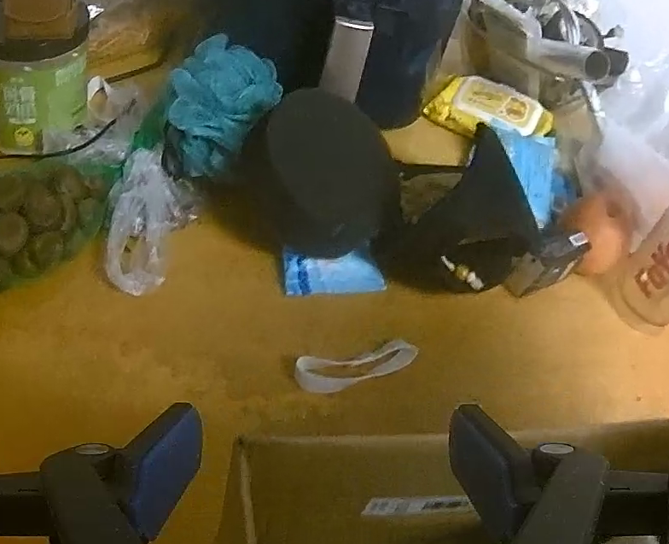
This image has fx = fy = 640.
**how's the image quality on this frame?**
It's a bit soft and grainy, but the main objects are still recognizable.

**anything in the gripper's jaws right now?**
No, nothing held

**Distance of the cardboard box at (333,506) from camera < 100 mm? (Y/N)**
N

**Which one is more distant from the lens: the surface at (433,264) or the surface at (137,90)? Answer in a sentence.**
I think the surface at (137,90).

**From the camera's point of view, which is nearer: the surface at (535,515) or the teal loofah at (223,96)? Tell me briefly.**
Should be the surface at (535,515).

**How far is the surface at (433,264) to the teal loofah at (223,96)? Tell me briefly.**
Looks like 199 mm.

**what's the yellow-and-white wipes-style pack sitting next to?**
It's next to a light blue packet, near the black items at the back of the table.

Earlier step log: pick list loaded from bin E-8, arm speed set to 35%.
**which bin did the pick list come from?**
The pick list came from bin E-8.

